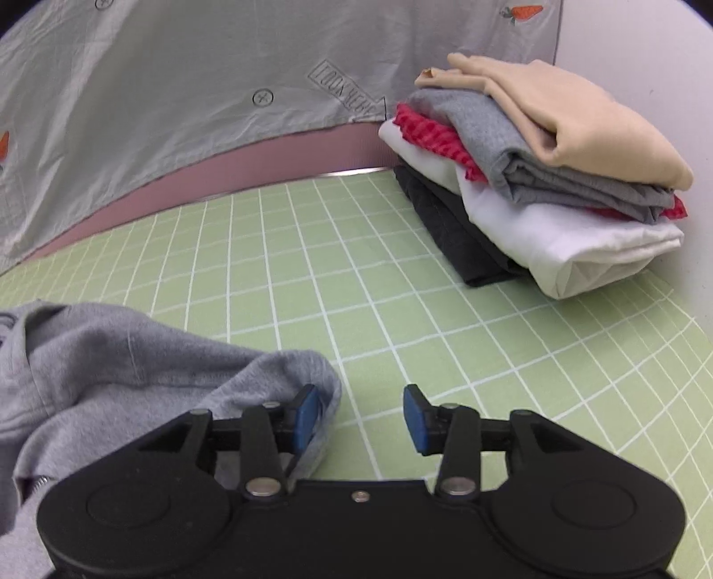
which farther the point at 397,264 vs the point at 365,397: the point at 397,264
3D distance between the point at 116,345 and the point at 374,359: 0.18 meters
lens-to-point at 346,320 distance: 0.27 meters
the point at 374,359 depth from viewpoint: 0.24 meters
